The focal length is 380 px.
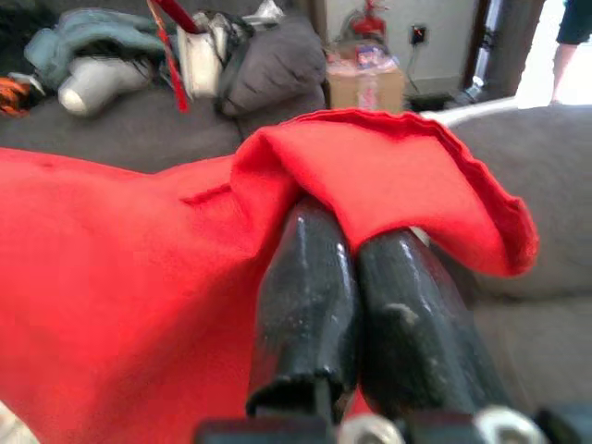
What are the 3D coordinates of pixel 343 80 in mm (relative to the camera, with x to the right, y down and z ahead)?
(137, -397, 1056)

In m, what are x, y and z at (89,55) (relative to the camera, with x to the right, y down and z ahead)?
(-0.554, -0.440, 0.995)

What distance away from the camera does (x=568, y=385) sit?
1.165 feet

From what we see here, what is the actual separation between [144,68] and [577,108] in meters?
1.001

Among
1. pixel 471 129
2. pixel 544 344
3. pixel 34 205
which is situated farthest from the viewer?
pixel 471 129

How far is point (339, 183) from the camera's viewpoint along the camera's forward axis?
7.2 cm

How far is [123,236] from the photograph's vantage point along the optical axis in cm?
9.6

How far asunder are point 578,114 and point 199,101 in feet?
2.691

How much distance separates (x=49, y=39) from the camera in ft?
3.419

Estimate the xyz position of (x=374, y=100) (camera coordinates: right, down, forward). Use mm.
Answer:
(231, -351, 1093)

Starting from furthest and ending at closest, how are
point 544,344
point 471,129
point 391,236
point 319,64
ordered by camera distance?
point 319,64 → point 471,129 → point 544,344 → point 391,236

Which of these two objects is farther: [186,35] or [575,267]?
[186,35]

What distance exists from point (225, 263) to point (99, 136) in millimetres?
997

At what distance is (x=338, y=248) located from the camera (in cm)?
6.0

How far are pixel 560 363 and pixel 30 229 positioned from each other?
1.492 feet

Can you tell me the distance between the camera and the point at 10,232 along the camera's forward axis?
10.5 centimetres

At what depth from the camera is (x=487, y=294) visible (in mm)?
444

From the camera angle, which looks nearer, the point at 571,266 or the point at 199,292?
the point at 199,292

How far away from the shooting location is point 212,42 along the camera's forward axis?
3.109 ft

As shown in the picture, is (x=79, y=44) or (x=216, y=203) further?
(x=79, y=44)

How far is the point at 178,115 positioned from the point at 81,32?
35.7cm

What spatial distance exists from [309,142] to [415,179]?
0.93 inches

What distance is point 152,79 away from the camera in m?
1.070
